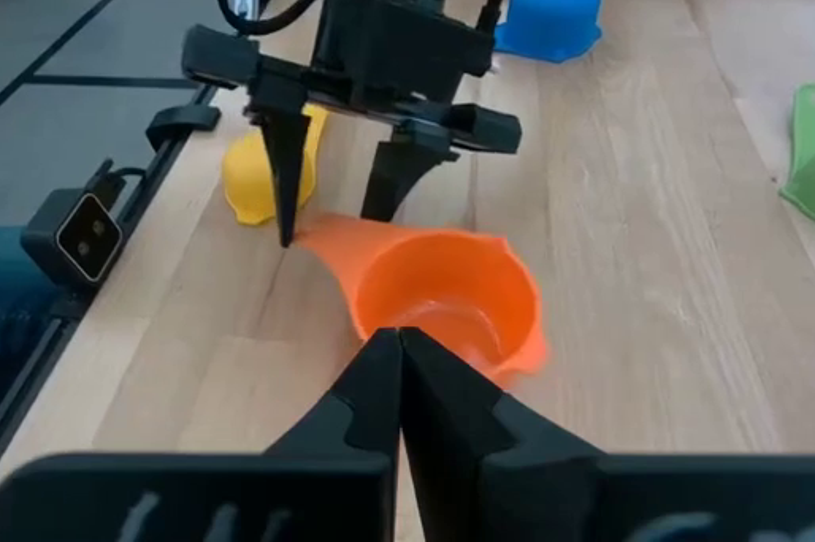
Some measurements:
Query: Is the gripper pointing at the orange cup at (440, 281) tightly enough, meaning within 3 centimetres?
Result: no
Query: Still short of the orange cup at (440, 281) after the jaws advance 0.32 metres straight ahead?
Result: no
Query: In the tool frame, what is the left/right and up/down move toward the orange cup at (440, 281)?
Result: right: 3.9 centimetres, down: 4.8 centimetres
